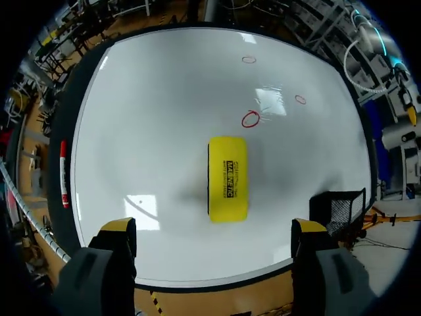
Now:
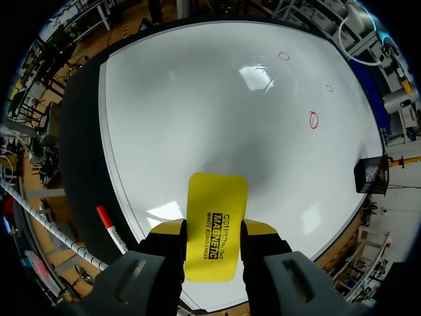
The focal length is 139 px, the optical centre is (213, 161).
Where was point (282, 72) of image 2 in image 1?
[234, 71]
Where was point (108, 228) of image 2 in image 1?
[61, 157]
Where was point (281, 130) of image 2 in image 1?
[195, 117]
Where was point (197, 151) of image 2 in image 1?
[121, 118]
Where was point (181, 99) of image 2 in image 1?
[132, 82]
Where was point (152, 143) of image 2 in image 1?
[103, 107]
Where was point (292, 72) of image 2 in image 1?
[248, 73]
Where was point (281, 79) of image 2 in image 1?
[227, 76]
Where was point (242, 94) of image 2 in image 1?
[175, 83]
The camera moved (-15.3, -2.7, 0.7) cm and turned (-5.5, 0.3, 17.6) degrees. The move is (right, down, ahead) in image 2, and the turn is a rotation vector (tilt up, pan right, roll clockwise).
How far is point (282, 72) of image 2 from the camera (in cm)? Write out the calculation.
Match in image 1: (234, 71)
Lens distortion: too large to triangulate
Depth by eye ≈ 20.4 cm
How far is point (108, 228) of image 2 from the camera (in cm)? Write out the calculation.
Match in image 1: (61, 157)
Lens distortion: too large to triangulate
Depth by eye ≈ 14.9 cm
